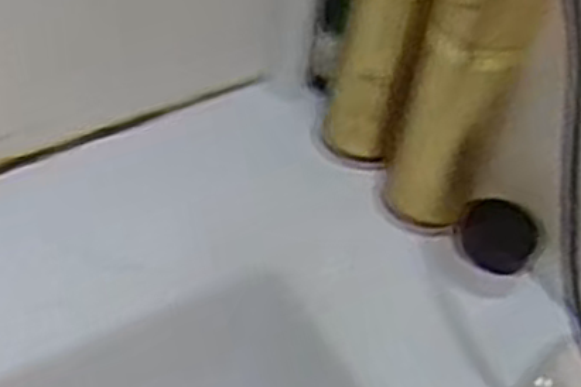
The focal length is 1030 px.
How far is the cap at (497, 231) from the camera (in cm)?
56.7
